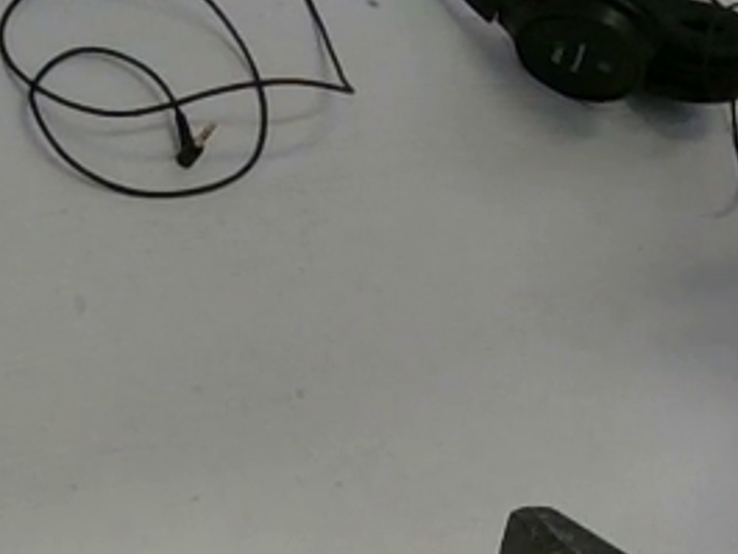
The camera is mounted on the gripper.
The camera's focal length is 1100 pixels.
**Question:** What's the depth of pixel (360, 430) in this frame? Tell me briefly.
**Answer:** From the lens, pixel (360, 430) is about 420 millimeters away.

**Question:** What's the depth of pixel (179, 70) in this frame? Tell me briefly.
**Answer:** From the lens, pixel (179, 70) is about 484 millimeters away.

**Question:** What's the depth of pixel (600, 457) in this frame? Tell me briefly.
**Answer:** From the lens, pixel (600, 457) is about 469 millimeters away.

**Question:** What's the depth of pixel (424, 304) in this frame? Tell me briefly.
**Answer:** From the lens, pixel (424, 304) is about 471 millimeters away.

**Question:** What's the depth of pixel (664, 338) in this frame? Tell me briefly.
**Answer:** From the lens, pixel (664, 338) is about 529 millimeters away.

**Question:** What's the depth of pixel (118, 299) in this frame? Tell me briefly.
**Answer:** From the lens, pixel (118, 299) is about 403 millimeters away.

